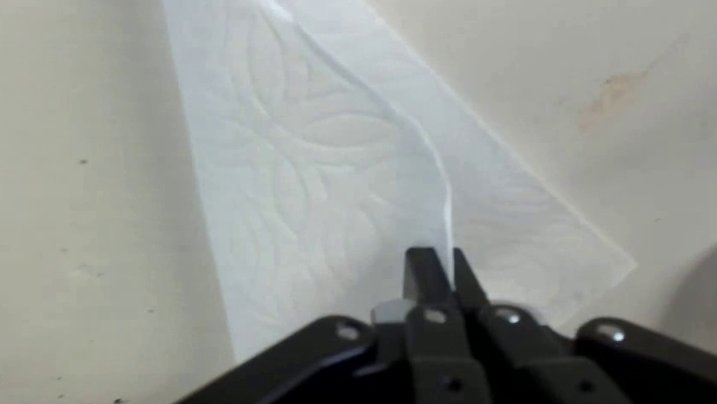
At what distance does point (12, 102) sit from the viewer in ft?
0.680

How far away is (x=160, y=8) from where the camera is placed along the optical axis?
202mm

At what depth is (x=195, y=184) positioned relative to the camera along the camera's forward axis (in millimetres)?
234

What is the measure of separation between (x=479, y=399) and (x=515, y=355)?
0.075 feet

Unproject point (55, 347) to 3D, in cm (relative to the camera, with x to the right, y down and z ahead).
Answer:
(-13.1, 6.3, 26.0)

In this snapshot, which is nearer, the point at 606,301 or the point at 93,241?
the point at 93,241

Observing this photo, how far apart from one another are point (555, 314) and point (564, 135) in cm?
9.2

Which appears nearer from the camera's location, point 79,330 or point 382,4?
point 382,4

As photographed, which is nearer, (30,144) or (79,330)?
(30,144)

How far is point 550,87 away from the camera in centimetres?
24.2

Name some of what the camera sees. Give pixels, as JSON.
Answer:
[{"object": "thin white embossed sheet", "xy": [315, 146]}]

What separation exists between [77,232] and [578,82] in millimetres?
200

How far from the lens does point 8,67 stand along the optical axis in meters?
0.202

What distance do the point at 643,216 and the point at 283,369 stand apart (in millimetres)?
224

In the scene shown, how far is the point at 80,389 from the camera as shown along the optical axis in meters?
0.274

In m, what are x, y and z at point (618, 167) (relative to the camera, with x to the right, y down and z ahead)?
(0.107, -0.014, 0.266)

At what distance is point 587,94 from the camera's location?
0.246 m

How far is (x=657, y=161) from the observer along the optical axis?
0.882ft
